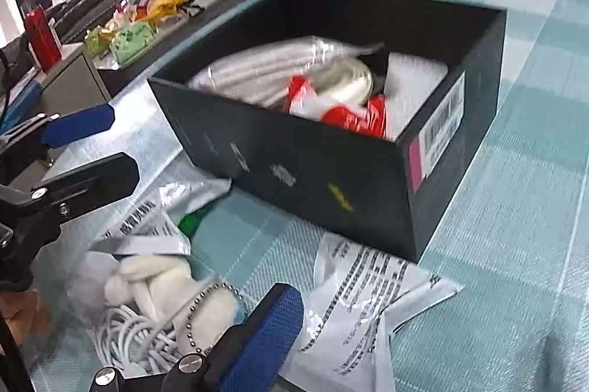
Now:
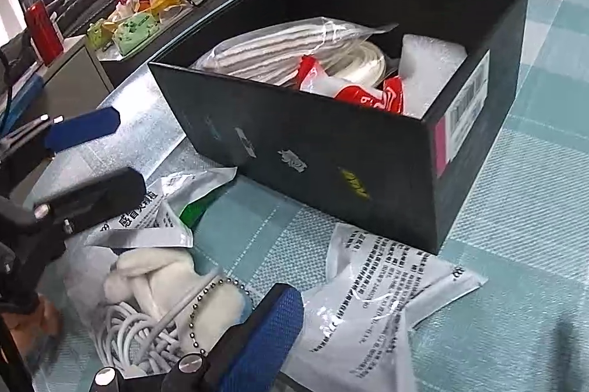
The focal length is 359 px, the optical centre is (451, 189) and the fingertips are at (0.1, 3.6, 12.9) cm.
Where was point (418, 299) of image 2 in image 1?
[397, 304]
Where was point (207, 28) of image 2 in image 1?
[202, 46]
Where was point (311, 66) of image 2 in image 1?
[301, 85]
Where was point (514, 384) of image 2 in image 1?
[488, 385]
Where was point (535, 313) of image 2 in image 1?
[509, 319]
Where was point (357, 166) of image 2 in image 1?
[342, 181]
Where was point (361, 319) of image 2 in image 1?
[345, 322]
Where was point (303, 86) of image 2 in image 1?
[293, 105]
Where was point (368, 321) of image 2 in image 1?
[352, 324]
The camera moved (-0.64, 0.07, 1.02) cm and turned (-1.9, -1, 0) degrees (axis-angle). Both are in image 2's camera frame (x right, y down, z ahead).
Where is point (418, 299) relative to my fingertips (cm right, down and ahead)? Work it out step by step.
Same point in image 1: (397, 304)
Lens distortion: small
Corrected for the turn = (397, 304) rotated by (1.9, 1, 0) degrees = (404, 291)
Disparity in x = 404 - 418 = -14 px
Pixels from centre = 404 - 451 = -47 px
Depth = (focal length × move right - pixels from centre × move ahead) / disparity = (359 × (-0.64) - (-47) × 1.02) / (-14) = (-229.76 - (-47.94)) / (-14) = -181.82 / (-14) = 13.0 cm
Right of the camera = (x - centre x) × depth / focal length = (418 - 451) × 13.0 / 359 = -1.2 cm
Down from the camera = (y - centre y) × depth / focal length = (299 - 189) × 13.0 / 359 = 4.0 cm
From the fingertips = (right, down, depth) - fingertips = (-1.2, 4.0, 13.0) - (0.1, 3.6, 12.9) = (-1.3, 0.4, 0.1) cm
Would closing now pinch that exact spot? yes
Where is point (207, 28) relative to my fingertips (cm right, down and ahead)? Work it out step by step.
Same point in image 1: (202, 46)
Lens distortion: too large to triangulate
Depth ≈ 16.3 cm
Right of the camera ≈ -14.7 cm
Down from the camera ≈ -9.7 cm
From the fingertips = (right, down, depth) - fingertips = (-14.7, -9.7, 16.3) - (0.1, 3.6, 12.9) = (-14.8, -13.3, 3.4) cm
Would closing now pinch that exact spot? no
